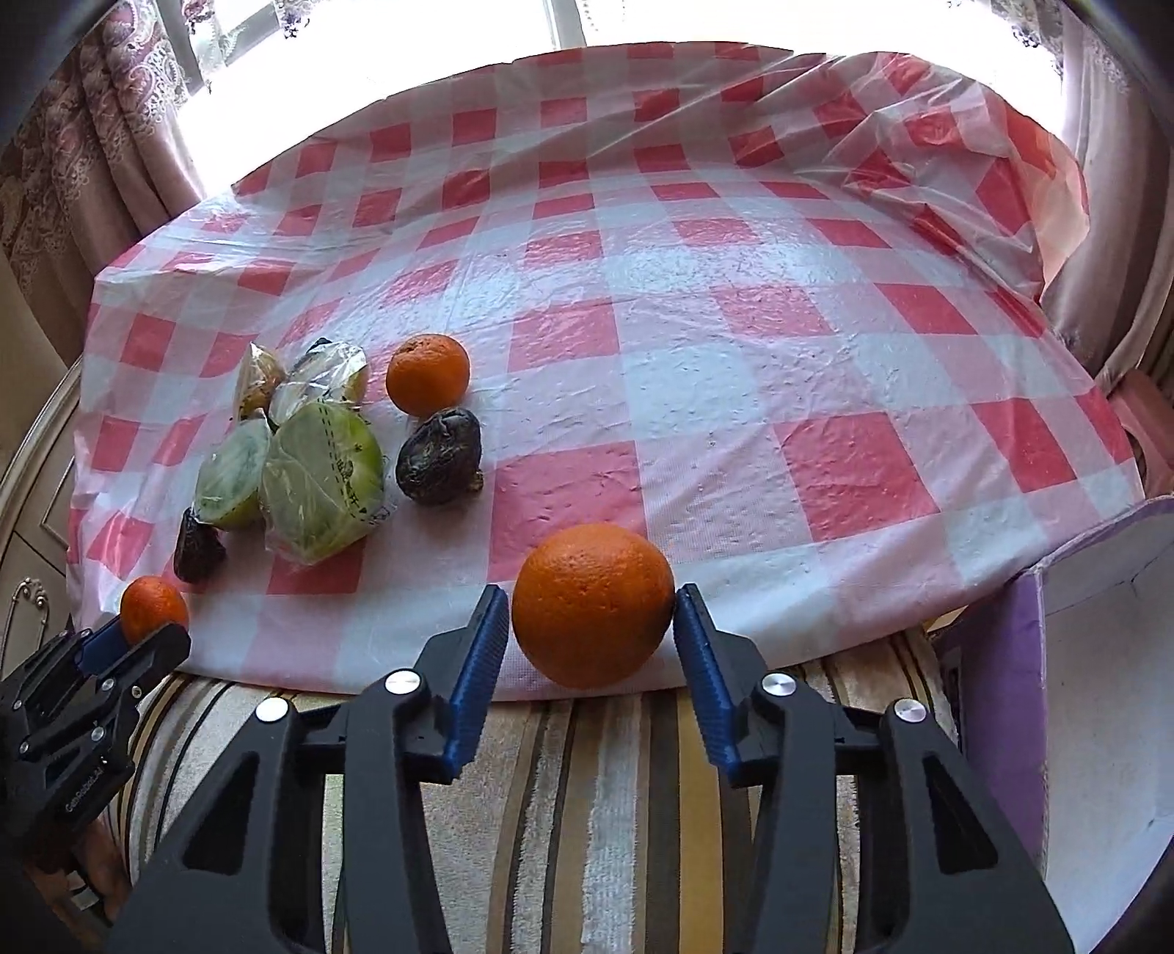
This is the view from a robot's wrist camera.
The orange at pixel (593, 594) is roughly 0.039 m across.
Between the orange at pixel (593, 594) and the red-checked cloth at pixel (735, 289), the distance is 0.206 m.
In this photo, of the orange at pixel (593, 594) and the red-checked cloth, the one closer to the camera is the orange.
